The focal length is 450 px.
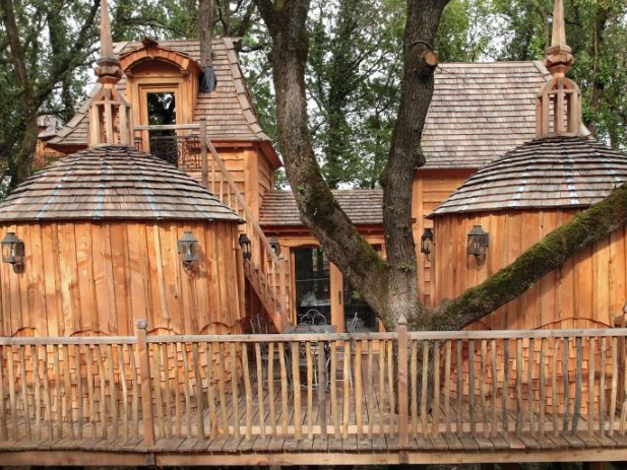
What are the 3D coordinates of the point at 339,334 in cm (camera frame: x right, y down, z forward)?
(28, 111, 511)

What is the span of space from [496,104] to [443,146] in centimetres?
245

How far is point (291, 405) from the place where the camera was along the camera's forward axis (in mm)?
6390

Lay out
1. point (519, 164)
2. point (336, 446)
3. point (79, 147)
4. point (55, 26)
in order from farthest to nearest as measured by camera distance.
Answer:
1. point (55, 26)
2. point (79, 147)
3. point (519, 164)
4. point (336, 446)

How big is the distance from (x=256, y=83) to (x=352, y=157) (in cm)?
556

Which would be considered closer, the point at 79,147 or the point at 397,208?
the point at 397,208

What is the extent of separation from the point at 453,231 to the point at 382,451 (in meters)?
3.41

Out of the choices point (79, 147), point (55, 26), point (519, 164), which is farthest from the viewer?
point (55, 26)

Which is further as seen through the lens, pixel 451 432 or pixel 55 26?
pixel 55 26

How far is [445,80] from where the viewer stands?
43.0 ft

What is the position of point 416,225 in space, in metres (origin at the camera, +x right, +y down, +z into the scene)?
(2.52, -0.24, 11.29)

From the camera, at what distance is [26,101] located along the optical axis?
39.9ft

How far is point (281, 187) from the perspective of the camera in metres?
23.9

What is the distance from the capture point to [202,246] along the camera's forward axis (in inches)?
258

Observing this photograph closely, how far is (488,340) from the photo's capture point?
221 inches

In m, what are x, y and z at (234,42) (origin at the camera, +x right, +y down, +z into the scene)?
(-2.30, -5.57, 12.59)

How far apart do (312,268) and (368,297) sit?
409 inches

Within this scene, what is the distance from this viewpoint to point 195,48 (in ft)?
39.4

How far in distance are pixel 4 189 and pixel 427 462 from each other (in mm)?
16756

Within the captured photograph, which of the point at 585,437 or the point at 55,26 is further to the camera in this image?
the point at 55,26

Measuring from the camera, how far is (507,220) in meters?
6.43

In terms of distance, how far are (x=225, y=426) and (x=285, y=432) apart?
720mm

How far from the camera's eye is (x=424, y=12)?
5606 millimetres
